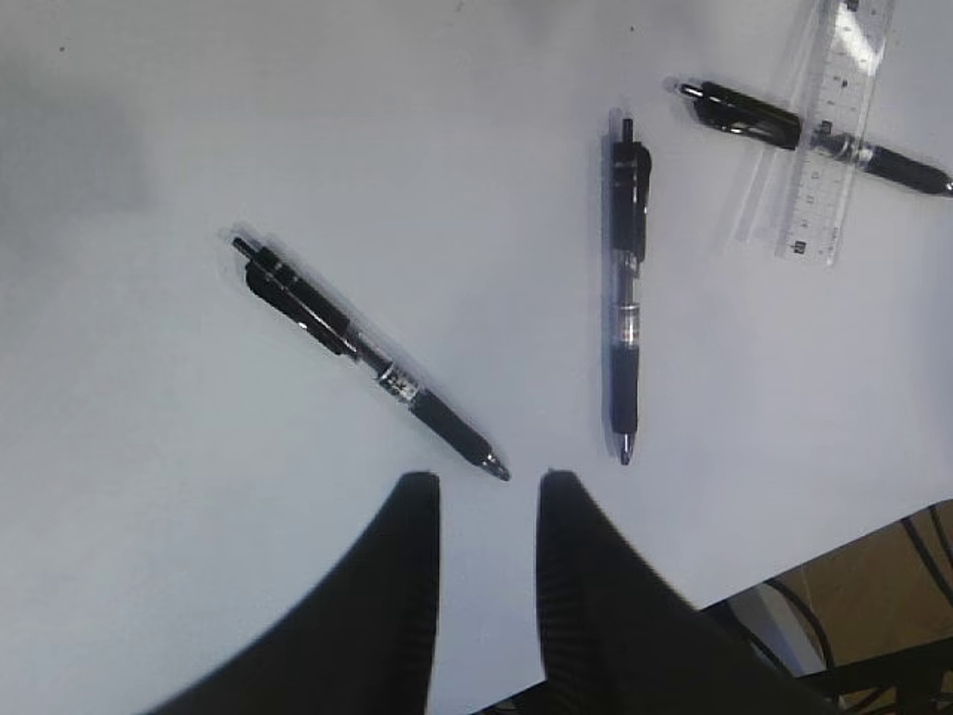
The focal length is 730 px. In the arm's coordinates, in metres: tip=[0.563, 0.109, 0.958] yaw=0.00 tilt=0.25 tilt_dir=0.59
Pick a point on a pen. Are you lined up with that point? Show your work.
Pen: at (273, 279)
Spot straight below the gripper: (391, 311)
Error right in the picture ~ -0.044 m
Error up in the picture ~ 0.015 m
Picture right, in the arm's axes = (cos(yaw), sin(yaw)) = (cos(0.00), sin(0.00)) = (1.000, 0.000)
Picture up, in the arm's axes = (-sin(yaw), cos(yaw)) = (0.000, 1.000)
Move = error right * picture right + error up * picture up = -0.044 * (1.000, 0.000) + 0.015 * (0.000, 1.000) = (-0.044, 0.015) m
Target = tip + move = (0.563, 0.109) + (-0.044, 0.015) = (0.519, 0.124) m
Distance to move = sqrt((-0.044)**2 + 0.015**2) = 0.046 m
Lined up (within 0.02 m)? 0.046 >= 0.02, so no
